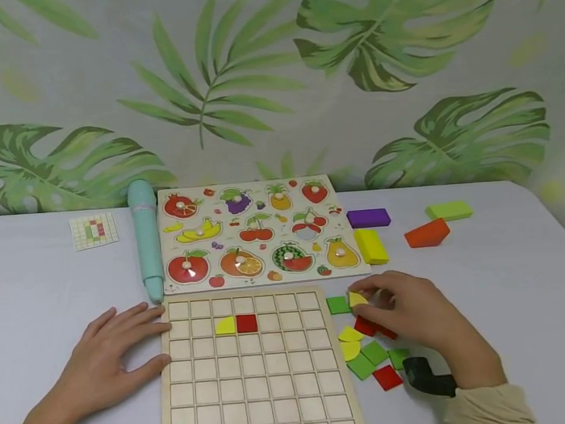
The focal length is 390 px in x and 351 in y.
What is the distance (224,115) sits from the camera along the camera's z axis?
547 millimetres

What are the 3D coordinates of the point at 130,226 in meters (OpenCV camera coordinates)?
(-0.243, 0.025, 0.596)

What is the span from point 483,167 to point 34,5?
0.725m

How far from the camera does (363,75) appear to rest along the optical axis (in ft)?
1.808

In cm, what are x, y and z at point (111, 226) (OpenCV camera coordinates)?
(-27.2, 2.4, 58.8)

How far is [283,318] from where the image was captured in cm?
51.2

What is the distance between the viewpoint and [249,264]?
22.18 inches

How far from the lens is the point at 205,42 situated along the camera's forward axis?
44.9cm

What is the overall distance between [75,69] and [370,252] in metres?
0.467

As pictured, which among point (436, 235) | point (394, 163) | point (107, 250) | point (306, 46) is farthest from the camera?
point (394, 163)

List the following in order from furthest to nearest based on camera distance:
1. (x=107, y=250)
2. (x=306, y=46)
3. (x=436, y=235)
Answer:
(x=436, y=235), (x=107, y=250), (x=306, y=46)

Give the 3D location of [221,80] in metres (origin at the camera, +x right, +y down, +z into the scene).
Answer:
(-0.077, -0.183, 0.497)

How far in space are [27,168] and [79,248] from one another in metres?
0.152

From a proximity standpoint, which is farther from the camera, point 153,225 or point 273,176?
point 273,176

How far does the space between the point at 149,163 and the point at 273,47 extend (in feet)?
0.848

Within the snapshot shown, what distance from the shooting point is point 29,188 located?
0.557m

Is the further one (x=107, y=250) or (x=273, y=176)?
(x=273, y=176)

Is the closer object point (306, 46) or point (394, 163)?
point (306, 46)

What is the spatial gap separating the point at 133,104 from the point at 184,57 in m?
0.095

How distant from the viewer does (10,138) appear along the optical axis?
47.9cm

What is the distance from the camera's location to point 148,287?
499 millimetres

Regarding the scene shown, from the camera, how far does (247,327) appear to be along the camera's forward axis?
19.48 inches

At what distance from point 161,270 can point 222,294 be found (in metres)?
0.093
